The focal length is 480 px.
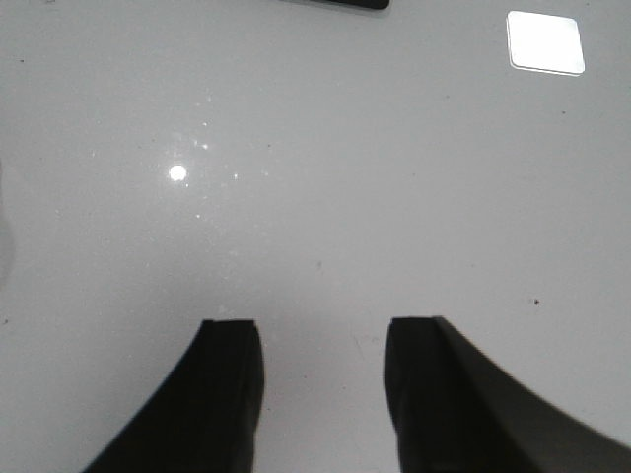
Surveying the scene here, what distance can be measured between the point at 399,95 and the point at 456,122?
0.172 ft

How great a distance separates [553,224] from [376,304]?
0.496ft

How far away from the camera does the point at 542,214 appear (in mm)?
367

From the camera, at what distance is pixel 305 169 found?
369 mm

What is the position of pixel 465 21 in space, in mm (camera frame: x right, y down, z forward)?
(141, -188, 450)

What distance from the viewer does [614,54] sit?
1.460ft

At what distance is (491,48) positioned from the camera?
437 millimetres

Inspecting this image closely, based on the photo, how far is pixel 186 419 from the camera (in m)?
0.08

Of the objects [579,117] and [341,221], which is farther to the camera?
[579,117]

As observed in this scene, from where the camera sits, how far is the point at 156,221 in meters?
0.34

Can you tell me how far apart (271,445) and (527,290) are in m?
0.20

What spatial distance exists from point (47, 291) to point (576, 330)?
0.35m

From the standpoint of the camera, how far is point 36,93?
0.38 meters

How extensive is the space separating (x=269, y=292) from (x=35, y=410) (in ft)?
0.50

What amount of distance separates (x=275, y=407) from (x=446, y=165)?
0.719 feet

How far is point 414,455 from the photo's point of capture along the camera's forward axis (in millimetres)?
82

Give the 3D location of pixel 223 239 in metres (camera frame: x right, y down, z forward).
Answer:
(-0.062, 0.010, 0.340)

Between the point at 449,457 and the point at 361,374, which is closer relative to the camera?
the point at 449,457

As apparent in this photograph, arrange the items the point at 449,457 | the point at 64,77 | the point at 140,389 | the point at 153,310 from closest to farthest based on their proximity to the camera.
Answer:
the point at 449,457, the point at 140,389, the point at 153,310, the point at 64,77

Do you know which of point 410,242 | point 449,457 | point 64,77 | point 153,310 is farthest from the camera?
point 64,77

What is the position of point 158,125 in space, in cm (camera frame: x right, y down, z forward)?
(-11.9, -7.7, 37.8)

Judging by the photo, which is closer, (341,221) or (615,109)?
(341,221)

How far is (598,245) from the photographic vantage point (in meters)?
0.36
